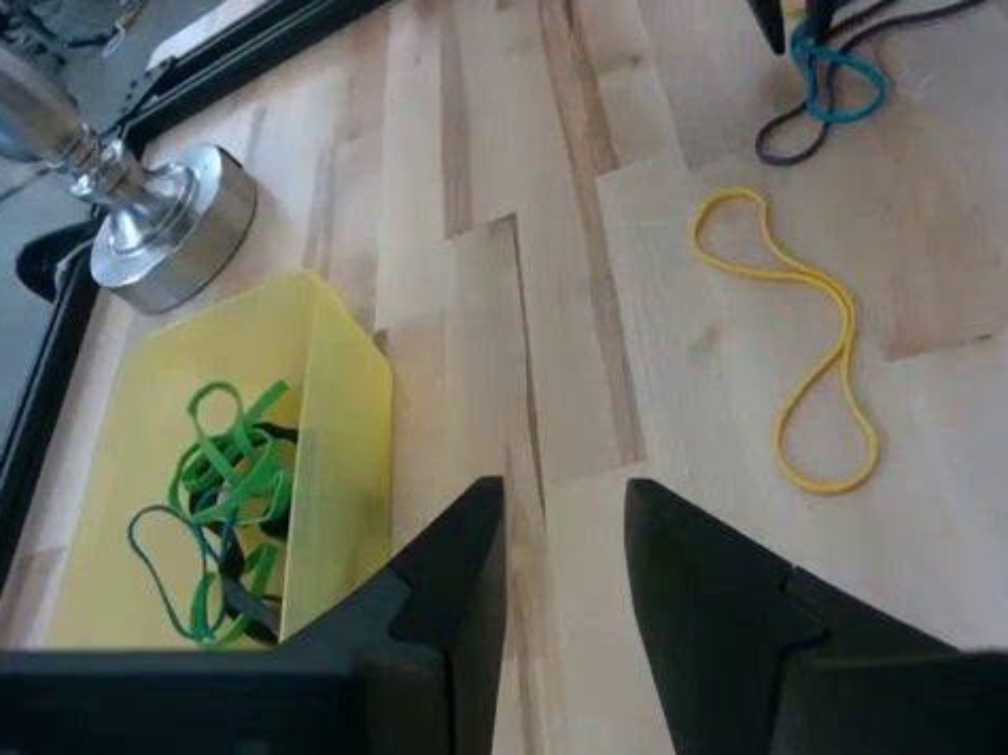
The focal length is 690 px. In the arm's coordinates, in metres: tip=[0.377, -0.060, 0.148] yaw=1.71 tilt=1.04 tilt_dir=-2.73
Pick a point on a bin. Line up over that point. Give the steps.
Bin: pixel (340, 404)
Where the gripper would land: (728, 690)
Error right in the image ≈ -0.129 m
Error up in the image ≈ 0.115 m
Image right, in the arm's axes = (cos(yaw), sin(yaw)) = (cos(1.71), sin(1.71)) = (-0.139, 0.990)
Image up, in the arm's axes = (-sin(yaw), cos(yaw)) = (-0.990, -0.139)
Move = error right × image right + error up × image up = -0.129 × (-0.139, 0.990) + 0.115 × (-0.990, -0.139) = (-0.096, -0.144) m
New position = tip + move = (0.377, -0.060) + (-0.096, -0.144) = (0.281, -0.204) m
Distance to move = √((-0.096)² + (-0.144)²) = 0.173 m
Already lined up (within 0.02 m)? 0.173 ≥ 0.02, so no
